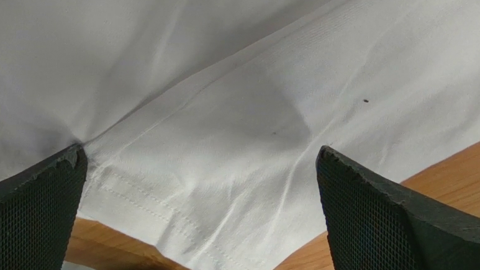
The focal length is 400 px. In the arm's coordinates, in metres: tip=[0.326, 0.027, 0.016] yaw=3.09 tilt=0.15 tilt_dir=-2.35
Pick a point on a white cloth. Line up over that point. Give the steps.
White cloth: pixel (210, 24)
Spot straight below the gripper: (197, 143)
Gap right in the image ≈ 0.003 m
Gap up in the image ≈ 0.051 m
Image right, in the arm's axes = (cos(yaw), sin(yaw)) = (cos(3.09), sin(3.09)) = (-0.999, 0.052)
Image up, in the arm's axes = (-sin(yaw), cos(yaw)) = (-0.052, -0.999)
Move = gap right × image right + gap up × image up = 0.003 × (-0.999, 0.052) + 0.051 × (-0.052, -0.999) = (-0.006, -0.051) m
New position = tip + move = (0.326, 0.027) + (-0.006, -0.051) = (0.320, -0.024) m
Distance to move = √((-0.006)² + (-0.051)²) = 0.051 m
Lined up already (within 0.02 m)? 0.051 ≥ 0.02, so no
